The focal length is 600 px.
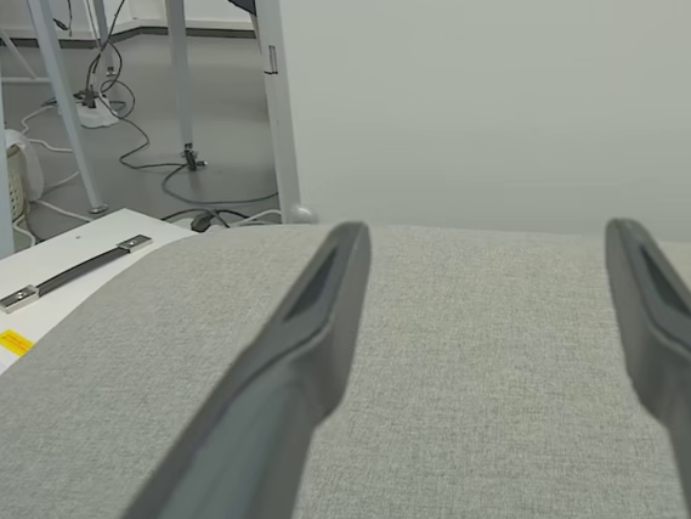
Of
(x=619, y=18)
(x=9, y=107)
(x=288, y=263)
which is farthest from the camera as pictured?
(x=9, y=107)

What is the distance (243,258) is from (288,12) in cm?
32.9

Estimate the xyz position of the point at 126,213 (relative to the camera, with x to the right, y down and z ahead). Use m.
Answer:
(-0.314, -0.070, 0.946)

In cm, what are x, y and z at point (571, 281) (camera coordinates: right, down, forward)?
(15.2, 1.6, 38.3)

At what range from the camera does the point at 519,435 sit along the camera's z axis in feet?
0.916

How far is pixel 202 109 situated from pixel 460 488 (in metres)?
1.747

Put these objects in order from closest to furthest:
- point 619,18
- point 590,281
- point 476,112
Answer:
1. point 590,281
2. point 619,18
3. point 476,112

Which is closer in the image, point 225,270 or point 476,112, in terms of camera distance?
point 225,270

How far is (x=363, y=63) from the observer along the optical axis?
0.653m

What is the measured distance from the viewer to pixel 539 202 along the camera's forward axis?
66.3 centimetres

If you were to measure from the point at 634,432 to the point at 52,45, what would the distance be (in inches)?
49.13

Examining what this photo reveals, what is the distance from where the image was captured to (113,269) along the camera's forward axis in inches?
31.66

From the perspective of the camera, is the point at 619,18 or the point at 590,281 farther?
the point at 619,18

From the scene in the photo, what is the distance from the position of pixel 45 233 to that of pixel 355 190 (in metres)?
0.695

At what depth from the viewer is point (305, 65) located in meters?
0.673

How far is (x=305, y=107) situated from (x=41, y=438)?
0.461 metres

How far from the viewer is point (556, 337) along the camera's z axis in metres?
0.334

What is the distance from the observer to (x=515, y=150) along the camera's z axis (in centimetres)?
64.3

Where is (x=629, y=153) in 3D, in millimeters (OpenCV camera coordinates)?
(313, -115, 606)

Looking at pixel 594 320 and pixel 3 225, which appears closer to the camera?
pixel 594 320

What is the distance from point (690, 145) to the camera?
1.906ft

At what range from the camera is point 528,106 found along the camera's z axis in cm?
61.7

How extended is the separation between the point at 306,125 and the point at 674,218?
0.441 m
